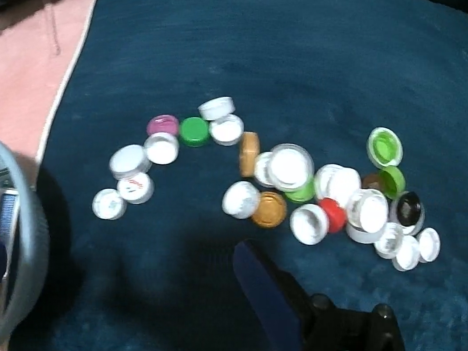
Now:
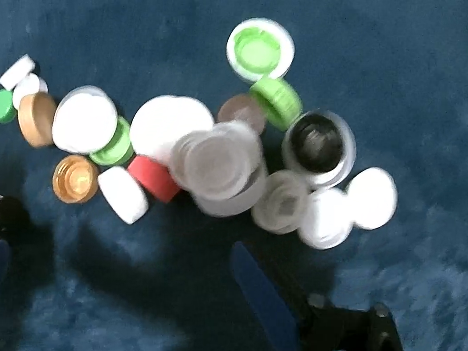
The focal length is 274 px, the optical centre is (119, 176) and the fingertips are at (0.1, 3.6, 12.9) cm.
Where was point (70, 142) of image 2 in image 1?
[280, 180]
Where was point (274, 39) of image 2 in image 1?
[394, 144]
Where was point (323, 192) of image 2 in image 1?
[407, 238]
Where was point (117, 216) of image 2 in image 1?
[296, 239]
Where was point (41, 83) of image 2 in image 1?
[241, 125]
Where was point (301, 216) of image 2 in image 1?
[397, 250]
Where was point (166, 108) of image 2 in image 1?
[340, 173]
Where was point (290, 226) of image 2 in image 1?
[391, 255]
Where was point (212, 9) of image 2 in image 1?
[359, 110]
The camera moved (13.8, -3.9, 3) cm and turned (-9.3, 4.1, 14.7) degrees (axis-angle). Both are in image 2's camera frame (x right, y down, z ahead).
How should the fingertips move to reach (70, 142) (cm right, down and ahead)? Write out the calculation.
In image 1: (280, 180)
Lens distortion: too large to triangulate
Depth ~ 16.7 cm
Right of the camera = (x - centre x) * depth / focal length = (70 - 119) * 16.7 / 274 = -3.0 cm
Down from the camera = (y - centre y) * depth / focal length = (142 - 176) * 16.7 / 274 = -2.1 cm
From the fingertips = (right, down, depth) - fingertips = (-3.0, -2.1, 16.7) - (0.1, 3.6, 12.9) = (-3.1, -5.7, 3.8) cm
Between the fingers? no
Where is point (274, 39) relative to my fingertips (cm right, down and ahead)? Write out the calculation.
In image 1: (394, 144)
Lens distortion: too large to triangulate
Depth ~ 13.0 cm
Right of the camera ~ 9.3 cm
Down from the camera ~ -8.2 cm
From the fingertips = (right, down, depth) - fingertips = (9.3, -8.2, 13.0) - (0.1, 3.6, 12.9) = (9.2, -11.8, 0.1) cm
Between the fingers? no
